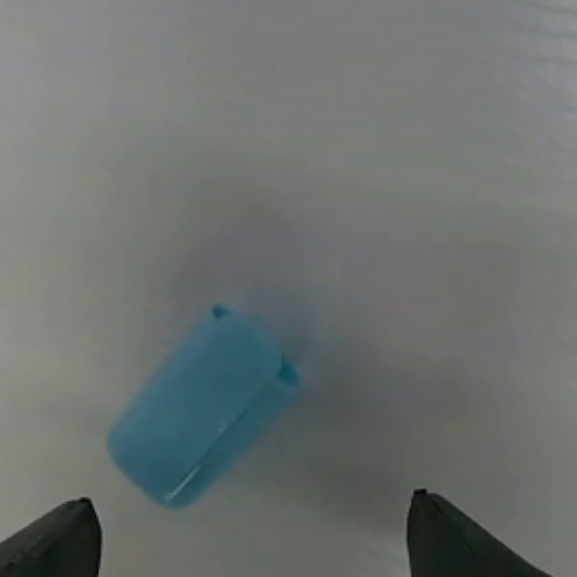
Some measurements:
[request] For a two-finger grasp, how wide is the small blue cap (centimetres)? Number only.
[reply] 2.3
